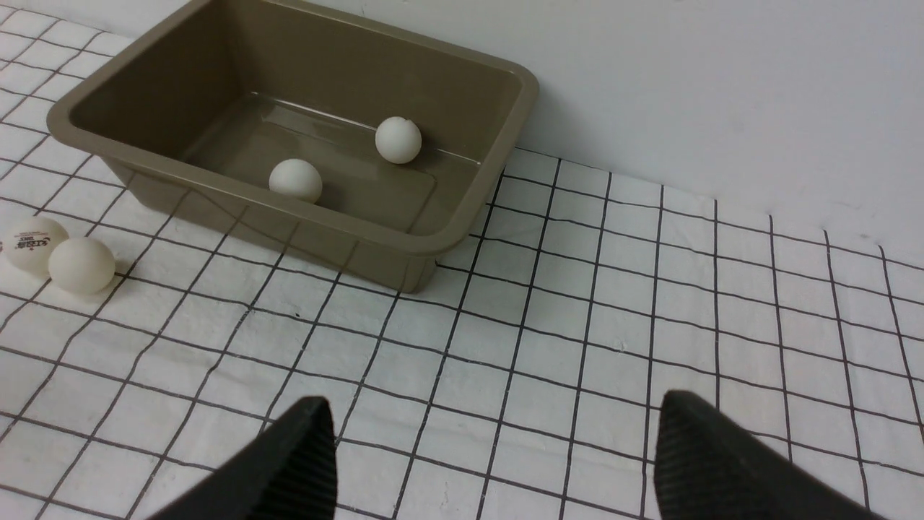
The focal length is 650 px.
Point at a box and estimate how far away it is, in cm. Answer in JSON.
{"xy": [261, 81], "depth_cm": 62.3}
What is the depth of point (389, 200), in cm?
55.7
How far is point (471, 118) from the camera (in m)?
0.577
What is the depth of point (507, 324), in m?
0.486
